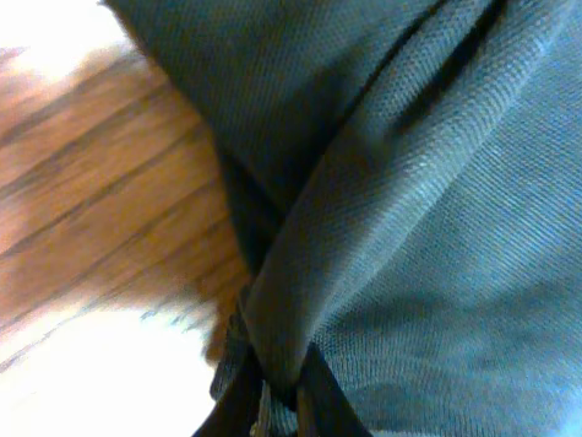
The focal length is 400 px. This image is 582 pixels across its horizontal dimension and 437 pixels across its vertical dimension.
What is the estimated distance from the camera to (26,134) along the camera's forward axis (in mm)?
77

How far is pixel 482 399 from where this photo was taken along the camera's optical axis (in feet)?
0.365

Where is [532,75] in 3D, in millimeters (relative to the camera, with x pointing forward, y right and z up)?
(92, 55, 33)

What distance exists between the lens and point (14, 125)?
0.076 meters

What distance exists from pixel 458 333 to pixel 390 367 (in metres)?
0.021

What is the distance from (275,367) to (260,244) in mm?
32

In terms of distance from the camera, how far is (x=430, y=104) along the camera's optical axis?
0.273 feet

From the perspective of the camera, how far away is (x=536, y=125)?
9.6cm

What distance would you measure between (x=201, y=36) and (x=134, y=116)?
22 millimetres

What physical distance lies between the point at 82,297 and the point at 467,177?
9.5 centimetres

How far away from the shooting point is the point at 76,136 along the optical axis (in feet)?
0.265

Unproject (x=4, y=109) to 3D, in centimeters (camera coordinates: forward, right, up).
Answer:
(7.5, -5.6, 2.1)

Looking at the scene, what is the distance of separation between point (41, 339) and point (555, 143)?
13.1cm

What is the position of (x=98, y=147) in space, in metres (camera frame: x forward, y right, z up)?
(0.083, -0.041, 0.015)

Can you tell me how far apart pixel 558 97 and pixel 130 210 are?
0.343 feet

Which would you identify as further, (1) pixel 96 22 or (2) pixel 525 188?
(2) pixel 525 188

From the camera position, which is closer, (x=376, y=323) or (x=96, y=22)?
(x=96, y=22)

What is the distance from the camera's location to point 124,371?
0.100 metres

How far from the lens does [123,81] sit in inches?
3.19

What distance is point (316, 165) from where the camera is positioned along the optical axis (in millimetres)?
88

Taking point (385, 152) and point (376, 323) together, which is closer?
point (385, 152)
